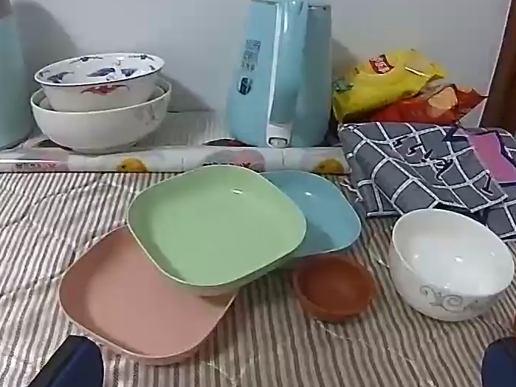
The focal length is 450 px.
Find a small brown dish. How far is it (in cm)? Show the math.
Position in the image: (336, 289)
Endpoints: (298, 299), (370, 274)
Span in the image = √((370 - 298)² + (299 - 274)²) = 76 px
Actual span ≈ 6.9 cm
Depth = focal length × actual span / span in the image = 450 × 6.9 / 76 = 40.9 cm
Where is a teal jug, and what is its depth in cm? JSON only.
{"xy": [278, 98], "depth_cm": 51.2}
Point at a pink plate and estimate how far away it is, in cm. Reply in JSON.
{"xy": [114, 292], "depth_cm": 37.7}
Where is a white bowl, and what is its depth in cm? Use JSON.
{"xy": [450, 265], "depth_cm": 43.8}
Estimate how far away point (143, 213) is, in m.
0.405
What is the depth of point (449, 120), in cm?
57.9
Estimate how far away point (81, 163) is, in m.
0.515
